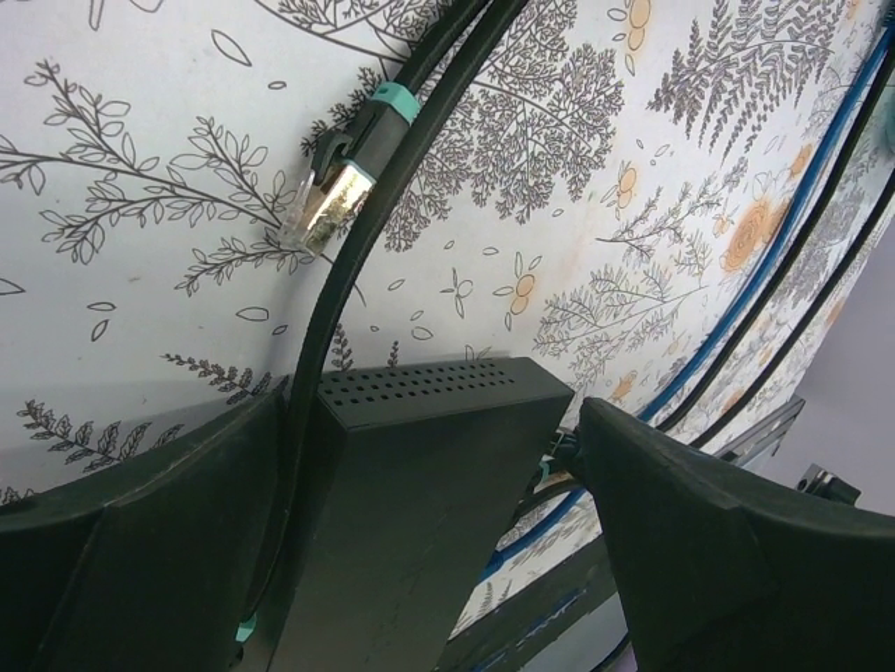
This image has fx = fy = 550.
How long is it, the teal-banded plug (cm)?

4.5

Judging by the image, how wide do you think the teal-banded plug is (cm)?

1.5

